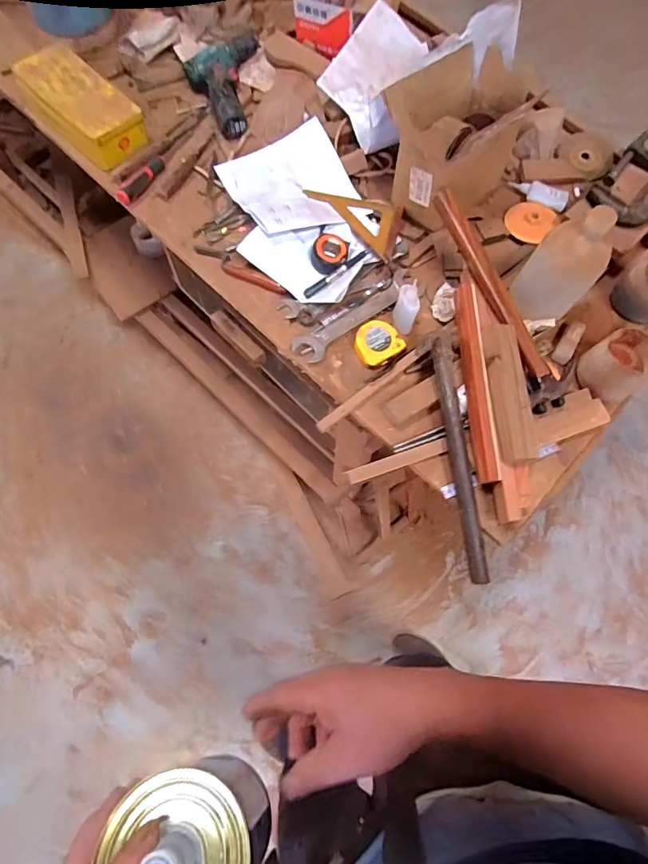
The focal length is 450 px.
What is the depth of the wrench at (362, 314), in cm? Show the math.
Edge pixels: (300, 356), (416, 280)
Physical size across the view: about 22.8 cm
Apparent size = sqrt((416 - 300)^2 + (356 - 280)^2) = 139 px
Distance from the camera = focal length * physical size / apparent size = 450 * 22.8 / 139 = 73.8 cm
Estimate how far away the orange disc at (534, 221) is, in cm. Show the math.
Edge pixels: (545, 206), (515, 240)
Physical size across the view: about 8.2 cm
Apparent size = sqrt((545 - 515)^2 + (240 - 206)^2) = 45 px
Distance from the camera = focal length * physical size / apparent size = 450 * 8.2 / 45 = 82.0 cm
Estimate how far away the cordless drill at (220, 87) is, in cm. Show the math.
Edge pixels: (234, 37), (234, 140)
Physical size across the view: about 19.7 cm
Apparent size = 140 - 37 = 103 px
Distance from the camera = focal length * physical size / apparent size = 450 * 19.7 / 103 = 86.1 cm
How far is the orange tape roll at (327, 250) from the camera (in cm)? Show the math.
Edge pixels: (327, 232), (327, 275)
Physical size across the view: about 7.1 cm
Apparent size = 275 - 232 = 43 px
Distance from the camera = focal length * physical size / apparent size = 450 * 7.1 / 43 = 74.3 cm
